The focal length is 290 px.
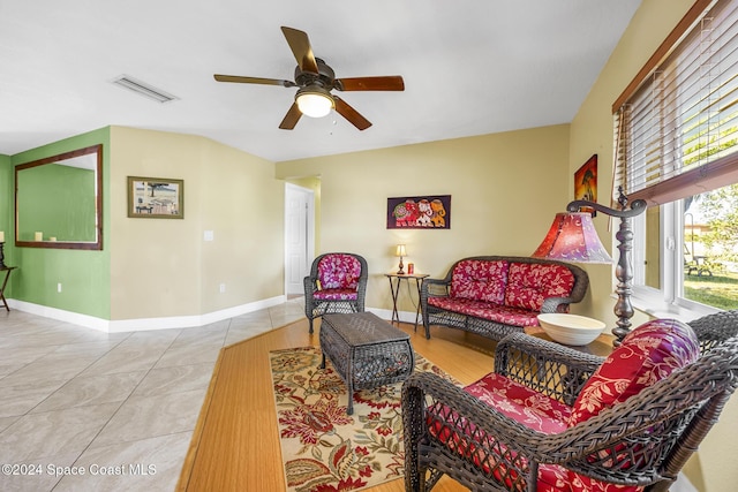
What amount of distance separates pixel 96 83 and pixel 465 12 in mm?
2964

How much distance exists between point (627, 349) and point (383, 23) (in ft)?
6.54

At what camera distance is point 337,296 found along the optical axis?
3.49m

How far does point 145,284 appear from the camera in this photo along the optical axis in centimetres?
355

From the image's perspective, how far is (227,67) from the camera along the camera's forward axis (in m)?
2.21

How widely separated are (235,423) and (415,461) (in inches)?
48.8

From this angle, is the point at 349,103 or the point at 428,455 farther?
the point at 349,103

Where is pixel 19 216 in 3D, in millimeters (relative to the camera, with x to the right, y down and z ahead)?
(-5308, -455, 4434)

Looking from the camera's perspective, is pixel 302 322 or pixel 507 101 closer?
pixel 507 101

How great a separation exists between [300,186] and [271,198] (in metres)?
0.90

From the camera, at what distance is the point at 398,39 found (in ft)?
6.29

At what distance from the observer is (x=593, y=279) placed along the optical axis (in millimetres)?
2578

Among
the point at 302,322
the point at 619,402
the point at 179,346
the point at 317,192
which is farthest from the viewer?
the point at 317,192

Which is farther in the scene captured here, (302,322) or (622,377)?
(302,322)

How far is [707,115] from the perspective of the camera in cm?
114

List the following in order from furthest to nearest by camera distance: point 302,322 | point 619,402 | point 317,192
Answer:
point 317,192 → point 302,322 → point 619,402

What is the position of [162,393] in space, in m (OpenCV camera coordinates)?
(-1.50, 1.07, 2.12)

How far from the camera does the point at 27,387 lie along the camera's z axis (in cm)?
217

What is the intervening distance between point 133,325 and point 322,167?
10.5 feet

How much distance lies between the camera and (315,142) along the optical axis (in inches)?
154

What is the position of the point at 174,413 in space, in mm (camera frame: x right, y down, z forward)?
(-1255, 1080, 1888)

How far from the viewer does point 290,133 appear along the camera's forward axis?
3.56m

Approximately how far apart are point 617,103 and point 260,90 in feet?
8.74
